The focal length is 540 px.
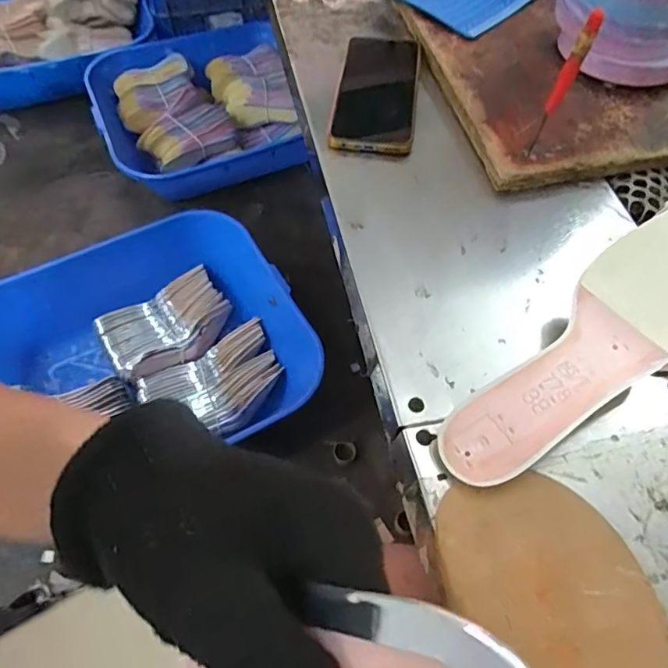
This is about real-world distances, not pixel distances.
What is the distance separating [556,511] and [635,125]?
0.362 metres

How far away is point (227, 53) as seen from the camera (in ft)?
5.013

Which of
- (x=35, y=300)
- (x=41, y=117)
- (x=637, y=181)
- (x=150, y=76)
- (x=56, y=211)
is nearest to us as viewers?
(x=637, y=181)

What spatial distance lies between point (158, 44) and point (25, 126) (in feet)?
1.599

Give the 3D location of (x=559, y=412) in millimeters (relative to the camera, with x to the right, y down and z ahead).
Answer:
(135, 47, 325)

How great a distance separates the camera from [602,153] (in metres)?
0.457

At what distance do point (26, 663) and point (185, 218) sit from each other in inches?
39.40

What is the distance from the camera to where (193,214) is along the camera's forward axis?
1153 millimetres

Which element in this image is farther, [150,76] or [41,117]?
[41,117]

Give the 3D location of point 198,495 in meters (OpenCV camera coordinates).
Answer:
(-0.038, 0.045, 0.152)

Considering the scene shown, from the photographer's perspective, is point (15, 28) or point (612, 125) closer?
point (612, 125)

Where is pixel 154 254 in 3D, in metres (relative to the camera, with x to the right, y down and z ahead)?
(-0.380, -0.167, 1.144)

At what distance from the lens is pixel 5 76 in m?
1.458

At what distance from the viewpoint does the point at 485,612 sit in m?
0.282

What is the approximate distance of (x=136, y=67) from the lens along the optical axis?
1.468m

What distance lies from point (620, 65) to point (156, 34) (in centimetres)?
135.8

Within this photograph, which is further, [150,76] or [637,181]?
[150,76]

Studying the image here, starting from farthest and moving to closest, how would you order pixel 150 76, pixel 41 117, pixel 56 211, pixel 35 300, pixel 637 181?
pixel 41 117
pixel 150 76
pixel 56 211
pixel 35 300
pixel 637 181

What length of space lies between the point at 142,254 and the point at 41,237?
1.206ft

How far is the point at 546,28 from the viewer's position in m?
0.544

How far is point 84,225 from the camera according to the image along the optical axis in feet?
4.391

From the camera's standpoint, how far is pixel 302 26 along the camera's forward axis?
1.913 feet

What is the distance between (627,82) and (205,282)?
886mm
